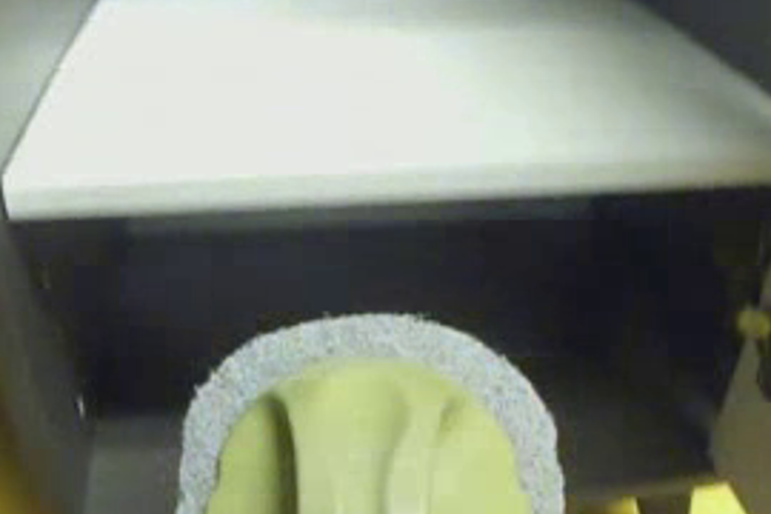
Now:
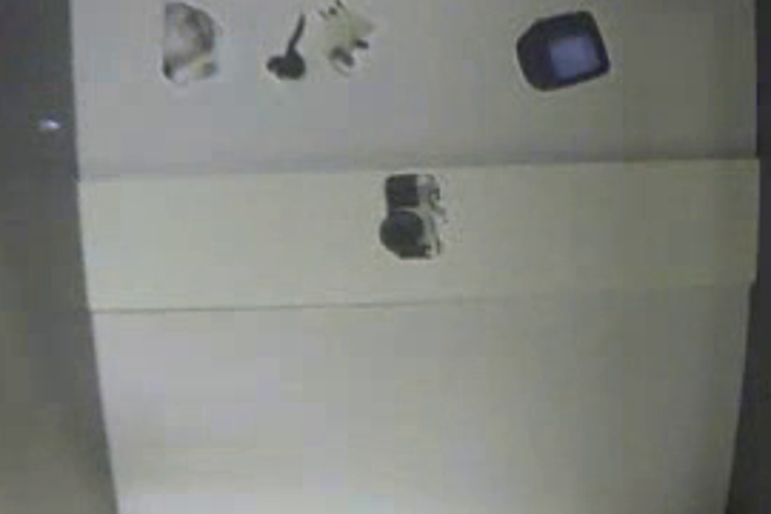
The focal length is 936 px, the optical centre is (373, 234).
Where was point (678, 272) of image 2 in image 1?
out of view
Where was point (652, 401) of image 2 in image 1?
out of view
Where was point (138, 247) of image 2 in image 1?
out of view
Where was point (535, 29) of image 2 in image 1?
out of view
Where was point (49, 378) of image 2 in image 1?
out of view
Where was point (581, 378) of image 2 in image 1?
out of view
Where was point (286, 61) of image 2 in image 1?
out of view
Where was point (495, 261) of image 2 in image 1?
out of view
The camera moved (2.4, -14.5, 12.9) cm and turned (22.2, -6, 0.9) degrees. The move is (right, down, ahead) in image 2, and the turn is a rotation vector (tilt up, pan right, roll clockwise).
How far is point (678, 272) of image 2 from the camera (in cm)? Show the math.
Match in image 1: out of view, so can't triangulate
Depth by eye ≈ 46.4 cm
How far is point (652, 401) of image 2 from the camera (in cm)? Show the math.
Match in image 1: out of view, so can't triangulate
Depth by eye ≈ 47.7 cm
